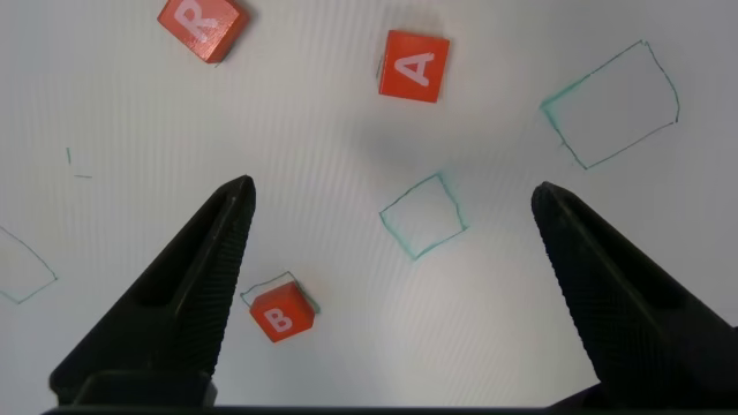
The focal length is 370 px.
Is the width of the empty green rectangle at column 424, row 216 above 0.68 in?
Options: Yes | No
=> Yes
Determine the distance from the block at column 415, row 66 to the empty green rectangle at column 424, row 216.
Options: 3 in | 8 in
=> 3 in
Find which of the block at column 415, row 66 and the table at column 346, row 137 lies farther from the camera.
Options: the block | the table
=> the table
